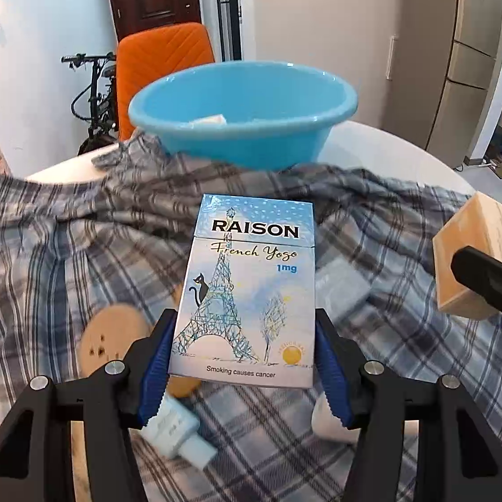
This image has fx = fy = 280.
the blue RAISON cigarette pack_width - 5.4 centimetres
depth at the blue RAISON cigarette pack - 10.6 centimetres
